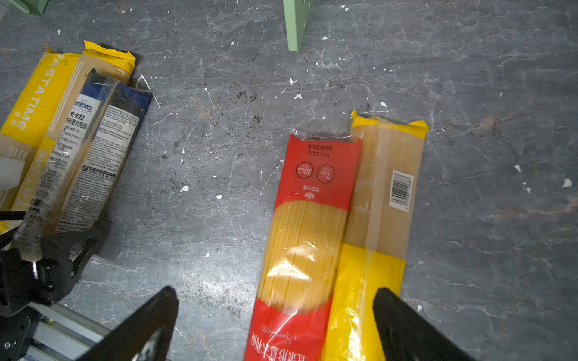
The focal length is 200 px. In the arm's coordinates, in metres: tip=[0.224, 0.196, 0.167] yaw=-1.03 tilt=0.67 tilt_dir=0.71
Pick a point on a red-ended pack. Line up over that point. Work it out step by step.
Red-ended pack: at (292, 307)
Spot straight below the gripper: (295, 256)
Gap right in the picture ≈ -0.004 m
Gap up in the picture ≈ -0.047 m
Picture right, in the arm's axes = (cos(yaw), sin(yaw)) = (cos(-1.03), sin(-1.03)) = (0.515, -0.857)
Picture up, in the arm's axes = (-sin(yaw), cos(yaw)) = (0.857, 0.515)
Move = gap right × picture right + gap up × picture up = -0.004 × (0.515, -0.857) + (-0.047) × (0.857, 0.515) = (-0.042, -0.021) m
Goal = tip + move = (0.224, 0.196) + (-0.042, -0.021) = (0.182, 0.175) m
Length of the move = √((-0.042)² + (-0.021)²) = 0.047 m
Lined up before the move (within 0.02 m)? 0.047 ≥ 0.02, so no
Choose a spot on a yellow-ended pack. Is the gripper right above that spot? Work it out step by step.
Yellow-ended pack: at (372, 262)
Spot straight below the gripper: (295, 256)
Gap right in the picture ≈ 0.076 m
Gap up in the picture ≈ -0.002 m
Picture right, in the arm's axes = (cos(yaw), sin(yaw)) = (cos(-1.03), sin(-1.03)) = (0.515, -0.857)
Picture up, in the arm's axes = (-sin(yaw), cos(yaw)) = (0.857, 0.515)
Move = gap right × picture right + gap up × picture up = 0.076 × (0.515, -0.857) + (-0.002) × (0.857, 0.515) = (0.037, -0.066) m
Goal = tip + move = (0.224, 0.196) + (0.037, -0.066) = (0.261, 0.130) m
Length of the move = √(0.037² + (-0.066)²) = 0.076 m
Lined up (within 0.02 m)? 0.076 ≥ 0.02, so no
